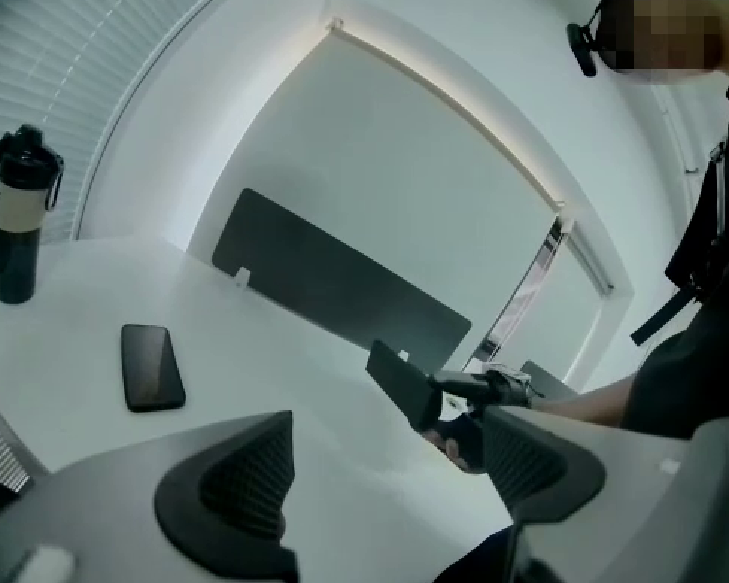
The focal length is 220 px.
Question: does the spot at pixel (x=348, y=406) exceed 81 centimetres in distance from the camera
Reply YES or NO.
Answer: NO

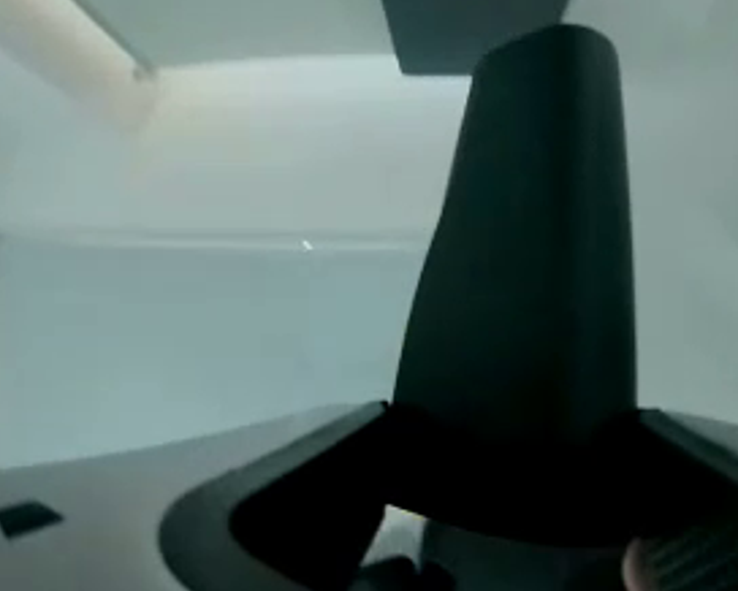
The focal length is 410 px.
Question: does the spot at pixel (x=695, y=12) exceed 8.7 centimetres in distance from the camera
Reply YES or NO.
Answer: YES

